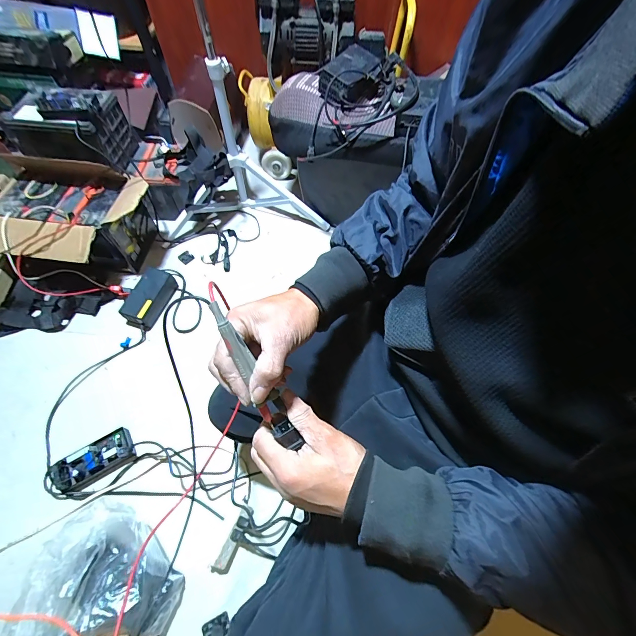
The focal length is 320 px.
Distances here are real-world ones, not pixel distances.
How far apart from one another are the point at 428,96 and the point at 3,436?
1291mm

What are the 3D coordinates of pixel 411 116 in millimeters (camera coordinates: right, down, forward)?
(212, -455, 715)

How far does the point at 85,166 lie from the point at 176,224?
28.6 cm

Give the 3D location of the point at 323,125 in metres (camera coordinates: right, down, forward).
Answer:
(0.014, -0.494, 0.813)

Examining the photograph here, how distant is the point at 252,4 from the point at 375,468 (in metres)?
1.388

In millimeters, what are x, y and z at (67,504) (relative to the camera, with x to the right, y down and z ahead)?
(-552, 411, 697)

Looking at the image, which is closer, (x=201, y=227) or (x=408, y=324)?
(x=408, y=324)

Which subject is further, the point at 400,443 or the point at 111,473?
the point at 111,473

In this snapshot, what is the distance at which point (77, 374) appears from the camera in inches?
33.02

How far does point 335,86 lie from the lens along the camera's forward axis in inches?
29.97

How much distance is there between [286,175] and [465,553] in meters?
1.237

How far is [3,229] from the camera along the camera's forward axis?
0.787 meters

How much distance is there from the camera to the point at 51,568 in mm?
547

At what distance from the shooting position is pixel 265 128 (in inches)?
43.75

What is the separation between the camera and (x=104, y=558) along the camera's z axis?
23.07 inches

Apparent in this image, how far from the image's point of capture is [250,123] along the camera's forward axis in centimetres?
105.0

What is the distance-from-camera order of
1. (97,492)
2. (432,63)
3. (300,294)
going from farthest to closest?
(432,63), (97,492), (300,294)

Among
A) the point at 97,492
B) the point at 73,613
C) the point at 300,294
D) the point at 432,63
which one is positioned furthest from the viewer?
the point at 432,63

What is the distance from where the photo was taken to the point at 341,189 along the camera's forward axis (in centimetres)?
91.8

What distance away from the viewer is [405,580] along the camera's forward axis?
1.029ft

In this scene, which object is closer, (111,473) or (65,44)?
(111,473)

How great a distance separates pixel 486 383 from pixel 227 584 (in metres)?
0.715

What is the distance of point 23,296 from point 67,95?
0.537 metres
